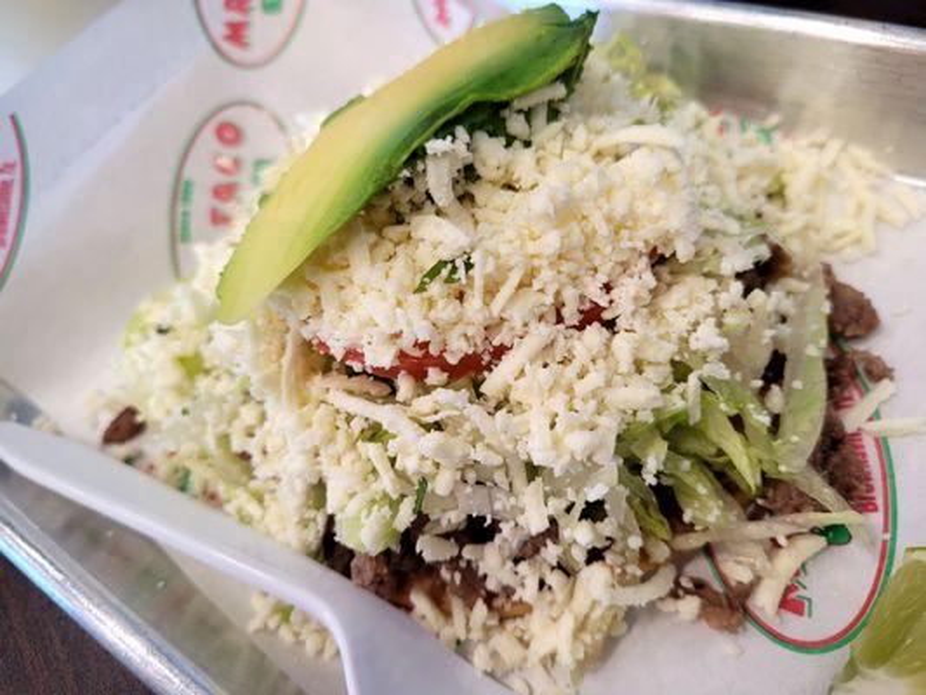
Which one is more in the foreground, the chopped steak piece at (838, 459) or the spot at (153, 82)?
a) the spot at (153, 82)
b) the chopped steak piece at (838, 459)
b) the chopped steak piece at (838, 459)
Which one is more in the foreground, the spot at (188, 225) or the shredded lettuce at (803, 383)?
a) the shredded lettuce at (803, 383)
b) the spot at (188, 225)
a) the shredded lettuce at (803, 383)
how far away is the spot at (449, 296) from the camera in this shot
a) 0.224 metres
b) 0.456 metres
a) 0.224 metres
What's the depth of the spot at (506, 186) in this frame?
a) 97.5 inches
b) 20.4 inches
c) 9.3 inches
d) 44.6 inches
c) 9.3 inches
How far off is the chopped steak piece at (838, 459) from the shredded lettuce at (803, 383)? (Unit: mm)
17 millimetres
